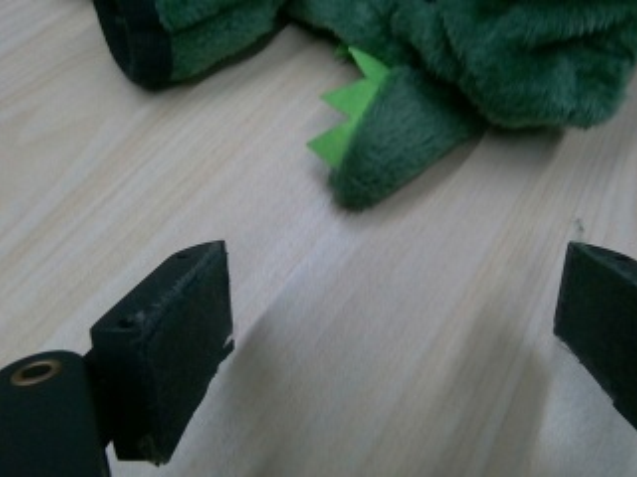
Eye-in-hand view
### Depth estimate for the spot at pixel (42,315), please.
about 4.8in

### Checking: how far is the spot at pixel (452,241) from the spot at pixel (315,336)?
about 1.8in

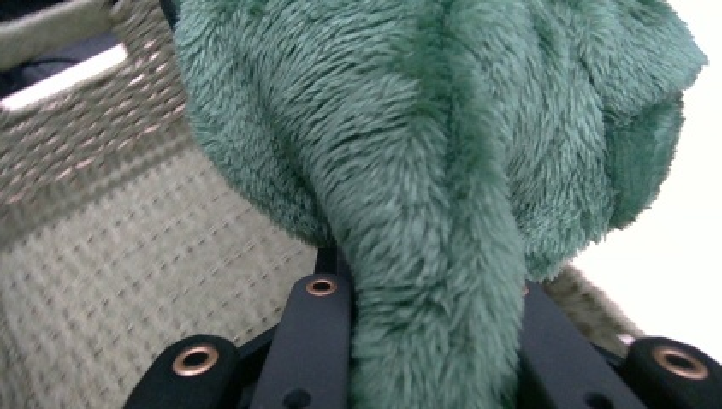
### Depth estimate for the spot at pixel (82,235), please.
about 10.8in

### Checking: how far is the spot at pixel (686,326) from the spot at pixel (574,337)?
about 10.7in

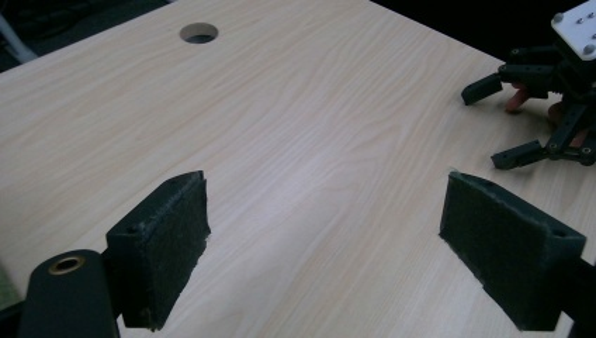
### Depth estimate for the spot at pixel (436,186), please.
about 11.4in

### Checking: how far is the spot at pixel (425,73) from the spot at pixel (138,278)?
about 16.0in

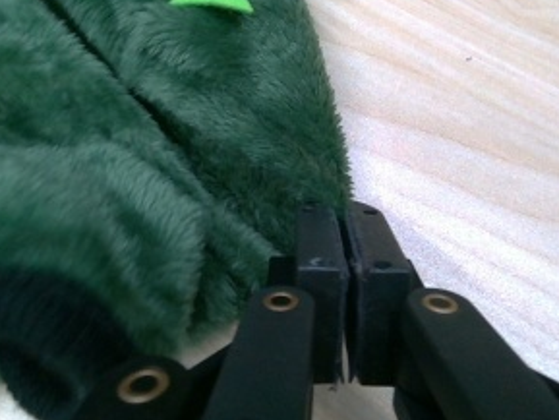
### Depth estimate for the spot at pixel (55,254), please.
about 2.9in

### Checking: how far is the spot at pixel (536,308) from the spot at pixel (192,252)?
about 3.5in

